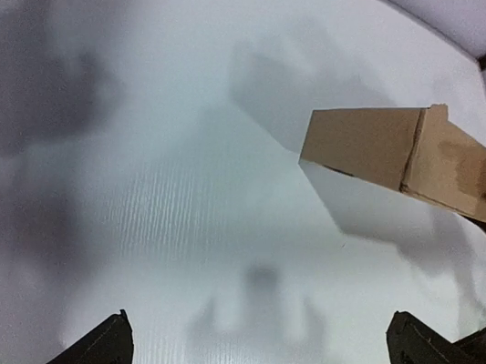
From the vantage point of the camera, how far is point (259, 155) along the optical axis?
14.61 inches

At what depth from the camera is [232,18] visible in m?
0.391

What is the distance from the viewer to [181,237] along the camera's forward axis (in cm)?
32.3

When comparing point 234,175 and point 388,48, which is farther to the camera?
point 388,48

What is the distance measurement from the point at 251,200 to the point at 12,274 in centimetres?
27.9

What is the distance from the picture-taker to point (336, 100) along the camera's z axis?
43.0cm

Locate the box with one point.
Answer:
(392, 153)

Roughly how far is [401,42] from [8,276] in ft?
2.394

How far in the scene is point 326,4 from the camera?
465 mm

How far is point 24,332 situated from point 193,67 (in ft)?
1.185

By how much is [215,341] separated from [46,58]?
37.7 centimetres

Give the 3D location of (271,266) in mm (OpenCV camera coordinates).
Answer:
(33, 98, 355)

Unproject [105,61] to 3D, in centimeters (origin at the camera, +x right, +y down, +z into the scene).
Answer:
(-16.1, -13.9, 32.1)

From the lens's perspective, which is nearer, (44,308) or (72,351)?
(72,351)

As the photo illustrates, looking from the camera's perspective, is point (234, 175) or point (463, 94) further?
point (463, 94)

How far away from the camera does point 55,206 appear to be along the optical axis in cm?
28.1

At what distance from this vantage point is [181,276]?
1.040 feet

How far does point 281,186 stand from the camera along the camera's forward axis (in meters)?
0.374
